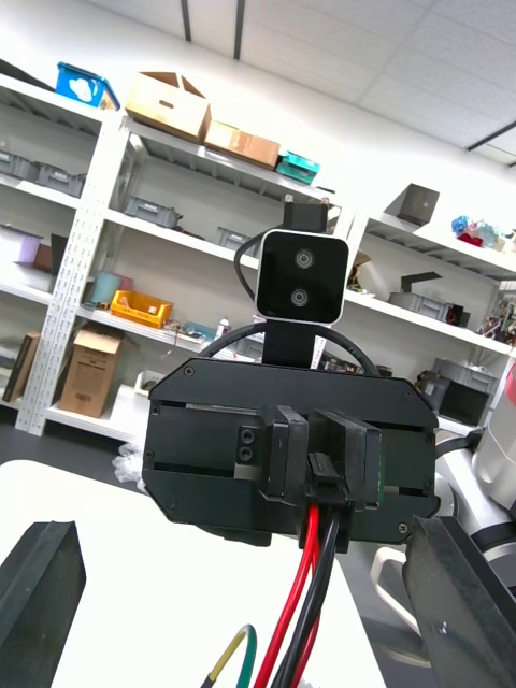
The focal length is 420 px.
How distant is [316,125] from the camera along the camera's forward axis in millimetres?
2837

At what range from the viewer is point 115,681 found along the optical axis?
1.591ft

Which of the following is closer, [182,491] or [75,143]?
[182,491]

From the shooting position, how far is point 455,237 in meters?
2.761

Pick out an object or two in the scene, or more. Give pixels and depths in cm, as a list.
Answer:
- black plug (321, 474): 10.4 cm

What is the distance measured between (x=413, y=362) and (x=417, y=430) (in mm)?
3071

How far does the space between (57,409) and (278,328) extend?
252.0 cm

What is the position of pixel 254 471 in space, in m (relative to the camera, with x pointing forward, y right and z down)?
(0.165, 0.000, 0.051)

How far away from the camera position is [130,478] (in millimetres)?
2133

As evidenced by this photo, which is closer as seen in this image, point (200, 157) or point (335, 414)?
point (335, 414)

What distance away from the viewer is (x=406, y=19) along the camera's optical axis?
81.89 inches

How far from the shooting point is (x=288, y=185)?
2351 millimetres

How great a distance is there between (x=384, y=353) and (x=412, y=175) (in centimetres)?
126.2

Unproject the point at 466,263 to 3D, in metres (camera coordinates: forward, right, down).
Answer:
(2.845, 1.435, -0.533)

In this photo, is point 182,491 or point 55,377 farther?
point 55,377

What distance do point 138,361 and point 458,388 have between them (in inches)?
80.79

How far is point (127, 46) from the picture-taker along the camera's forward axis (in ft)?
8.708

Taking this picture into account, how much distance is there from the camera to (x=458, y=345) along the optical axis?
10.060 feet
